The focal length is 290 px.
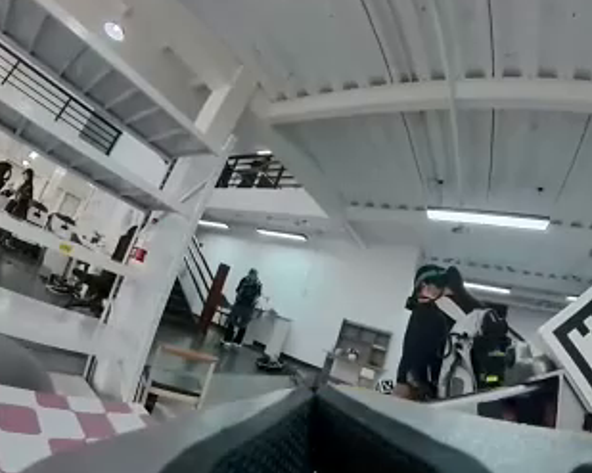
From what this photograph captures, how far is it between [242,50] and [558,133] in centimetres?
266.6

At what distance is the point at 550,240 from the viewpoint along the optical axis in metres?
2.948

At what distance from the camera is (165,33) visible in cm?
183.5

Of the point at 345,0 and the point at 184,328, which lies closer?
the point at 345,0

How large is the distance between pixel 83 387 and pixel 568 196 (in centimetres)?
441.5

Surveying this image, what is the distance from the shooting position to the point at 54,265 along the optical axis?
173.35 inches

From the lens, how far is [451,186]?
2.995 m

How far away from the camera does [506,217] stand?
2331 millimetres

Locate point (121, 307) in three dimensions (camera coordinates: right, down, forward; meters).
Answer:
(-1.165, 0.465, 1.749)

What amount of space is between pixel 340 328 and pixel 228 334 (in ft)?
5.861

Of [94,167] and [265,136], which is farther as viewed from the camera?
[265,136]

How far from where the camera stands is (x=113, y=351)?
4.377 feet

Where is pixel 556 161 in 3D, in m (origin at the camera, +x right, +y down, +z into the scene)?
(2.282, -0.684, 1.981)

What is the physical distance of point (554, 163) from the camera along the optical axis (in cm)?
201.0

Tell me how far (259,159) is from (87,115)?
4.501 metres

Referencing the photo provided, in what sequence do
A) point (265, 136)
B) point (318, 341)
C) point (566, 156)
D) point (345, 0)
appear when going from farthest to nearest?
1. point (318, 341)
2. point (265, 136)
3. point (566, 156)
4. point (345, 0)

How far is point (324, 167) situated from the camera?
11.793ft

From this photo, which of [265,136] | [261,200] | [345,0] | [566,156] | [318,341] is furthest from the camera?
[261,200]

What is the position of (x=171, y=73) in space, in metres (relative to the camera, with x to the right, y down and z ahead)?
(-2.572, -3.357, 5.328)

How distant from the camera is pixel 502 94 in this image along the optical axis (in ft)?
5.014

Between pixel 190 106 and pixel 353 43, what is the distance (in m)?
4.424

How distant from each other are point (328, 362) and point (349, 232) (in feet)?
6.748

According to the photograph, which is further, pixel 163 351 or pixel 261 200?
pixel 261 200
